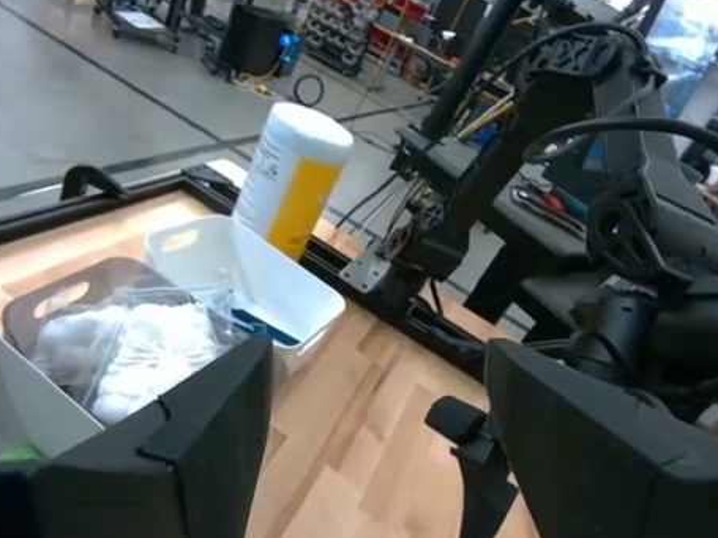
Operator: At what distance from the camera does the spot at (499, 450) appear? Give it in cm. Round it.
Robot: Looks like 34 centimetres.
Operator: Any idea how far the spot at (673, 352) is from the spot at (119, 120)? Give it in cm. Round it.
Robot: Roughly 318 centimetres in a straight line.
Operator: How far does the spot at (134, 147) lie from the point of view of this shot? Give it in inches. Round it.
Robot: Somewhere near 107 inches.
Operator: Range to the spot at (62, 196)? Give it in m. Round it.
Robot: Somewhere near 0.64 metres.
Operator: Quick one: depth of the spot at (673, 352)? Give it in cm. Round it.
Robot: About 29 centimetres from the camera.
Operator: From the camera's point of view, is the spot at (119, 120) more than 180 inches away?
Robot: nope
